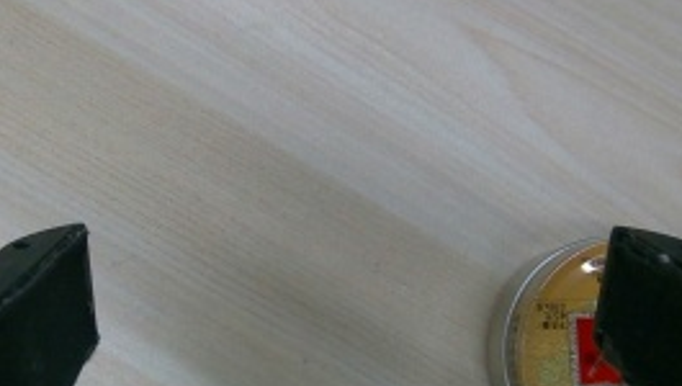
For pixel (45, 209) versus pixel (636, 32), the deeper object is pixel (636, 32).
For pixel (207, 299) versus pixel (616, 279), the deeper object is pixel (207, 299).
As the crow flies, pixel (636, 32) to pixel (245, 101) is 13.8 cm.
From the lens, pixel (245, 101) is about 18.0 cm away.
The distance from the camera to pixel (670, 81) comes out to 20.3 cm.
